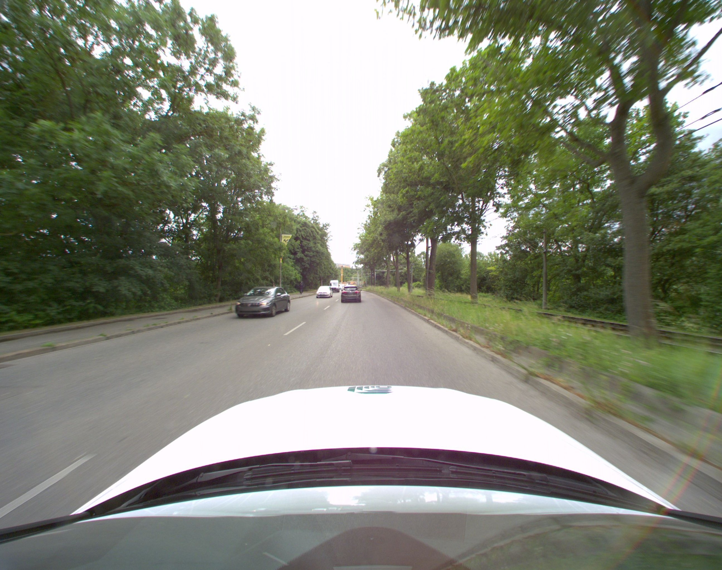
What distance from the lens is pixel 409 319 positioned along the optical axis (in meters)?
11.6

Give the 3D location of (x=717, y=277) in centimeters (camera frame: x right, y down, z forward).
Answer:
(1722, -26, 1325)

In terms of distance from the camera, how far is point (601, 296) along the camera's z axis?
64.0 feet

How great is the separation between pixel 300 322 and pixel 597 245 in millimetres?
21675

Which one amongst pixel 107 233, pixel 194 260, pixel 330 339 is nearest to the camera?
pixel 330 339

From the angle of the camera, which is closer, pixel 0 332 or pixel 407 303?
pixel 0 332

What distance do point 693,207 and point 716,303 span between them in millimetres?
7599

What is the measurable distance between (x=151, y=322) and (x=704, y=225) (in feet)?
87.8

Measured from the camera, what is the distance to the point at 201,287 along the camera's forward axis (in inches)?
778

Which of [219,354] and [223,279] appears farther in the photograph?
[223,279]

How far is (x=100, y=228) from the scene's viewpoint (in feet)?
40.0

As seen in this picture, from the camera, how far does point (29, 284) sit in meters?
8.40

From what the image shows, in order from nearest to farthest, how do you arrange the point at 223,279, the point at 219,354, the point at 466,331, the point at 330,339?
the point at 219,354, the point at 466,331, the point at 330,339, the point at 223,279

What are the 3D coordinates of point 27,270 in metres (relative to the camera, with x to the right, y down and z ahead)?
(-10.68, -0.40, 8.53)

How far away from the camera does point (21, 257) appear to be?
327 inches

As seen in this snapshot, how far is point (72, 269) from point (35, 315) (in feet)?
7.96

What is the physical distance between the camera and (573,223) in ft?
24.2

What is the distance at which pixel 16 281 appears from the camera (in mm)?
8225

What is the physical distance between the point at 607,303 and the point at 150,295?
29.9 m

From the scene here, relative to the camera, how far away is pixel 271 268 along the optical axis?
1266 inches

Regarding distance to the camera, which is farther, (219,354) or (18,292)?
(18,292)

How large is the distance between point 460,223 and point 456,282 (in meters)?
37.0

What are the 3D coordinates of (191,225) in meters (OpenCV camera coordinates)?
(-17.03, -5.63, 26.40)
